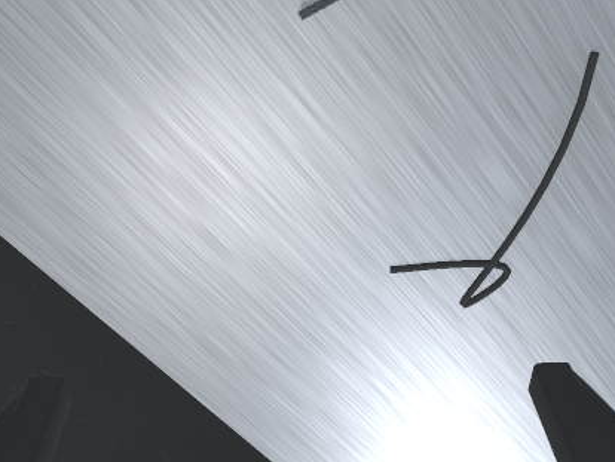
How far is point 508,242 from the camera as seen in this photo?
449 millimetres

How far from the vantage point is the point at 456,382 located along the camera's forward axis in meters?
0.53

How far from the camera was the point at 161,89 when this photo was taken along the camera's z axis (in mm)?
400

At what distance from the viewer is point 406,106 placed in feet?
1.31

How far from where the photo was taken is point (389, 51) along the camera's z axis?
38.1 centimetres

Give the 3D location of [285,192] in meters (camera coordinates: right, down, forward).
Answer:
(-0.015, -0.026, 0.438)

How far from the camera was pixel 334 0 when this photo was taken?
360 mm

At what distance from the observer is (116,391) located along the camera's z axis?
790mm

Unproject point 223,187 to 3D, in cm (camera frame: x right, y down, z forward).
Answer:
(-5.7, -2.9, 43.8)

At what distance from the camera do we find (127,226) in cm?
45.8

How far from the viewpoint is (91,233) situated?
0.46 m
